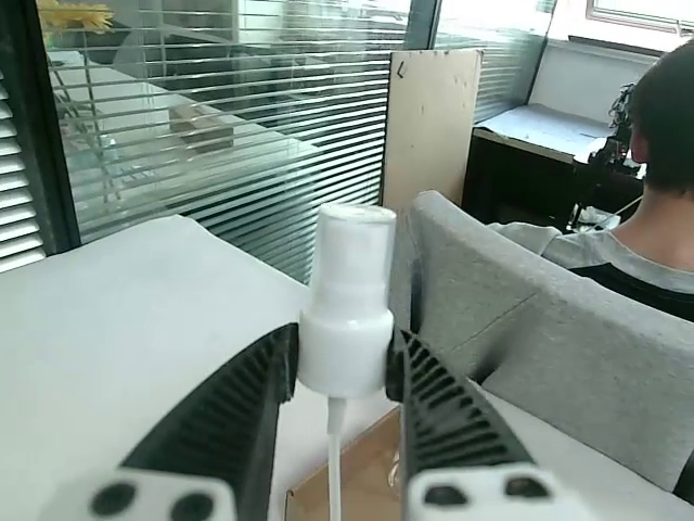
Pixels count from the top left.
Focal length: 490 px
The image puts the spot at pixel (121,131) at a depth of 0.75 m.
The spot at pixel (78,234) and the spot at pixel (544,328) sit about 0.62 m from each other.
The spot at pixel (257,271) is at a depth of 0.69 m.
